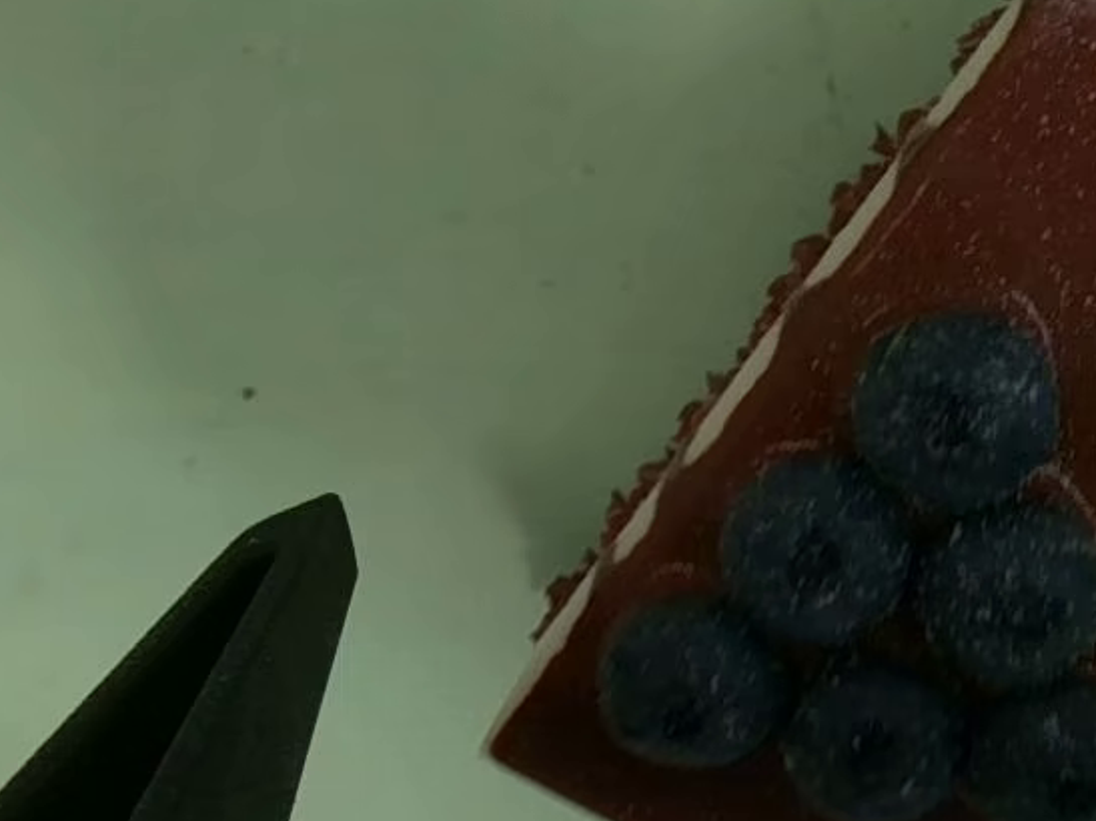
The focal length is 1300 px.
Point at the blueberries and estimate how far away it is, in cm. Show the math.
Position in the image: (870, 743)
Opposite edges: (794, 725), (952, 772)
Span in pixels = √((952 - 794)² + (772 - 725)²) = 165 px
Real span ≈ 1.4 cm
Distance = focal length × real span / span in pixels = 1300 × 1.4 / 165 = 11.0 cm
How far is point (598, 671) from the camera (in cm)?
11.4
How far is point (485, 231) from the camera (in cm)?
14.7
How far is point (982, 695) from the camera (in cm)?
11.0
